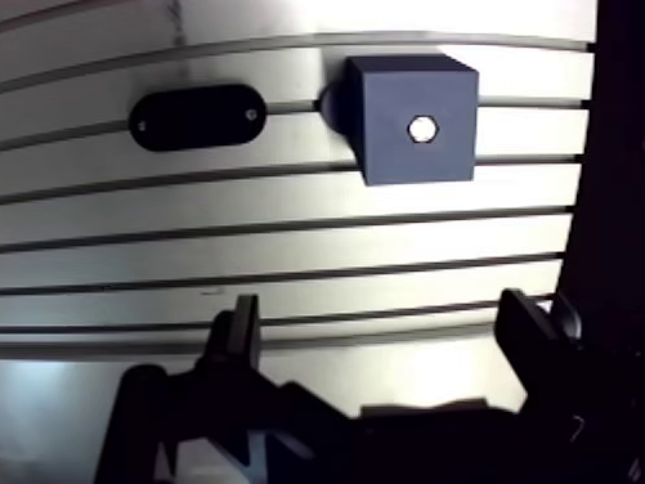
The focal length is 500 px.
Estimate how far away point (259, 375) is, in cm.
11.8
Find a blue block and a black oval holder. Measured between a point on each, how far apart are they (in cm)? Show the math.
Blue block: at (411, 120), depth: about 29.2 cm
Black oval holder: at (197, 117), depth: about 34.8 cm
Difference in the image plane: about 14.3 cm
Depth difference = 34.8 - 29.2 = 5.6 cm
Straight-line distance = sqrt(difference in the image plane^2 + depth difference^2) = sqrt(14.3^2 + 5.6^2) = 15.4 cm
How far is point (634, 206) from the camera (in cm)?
147.4
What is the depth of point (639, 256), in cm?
157.8
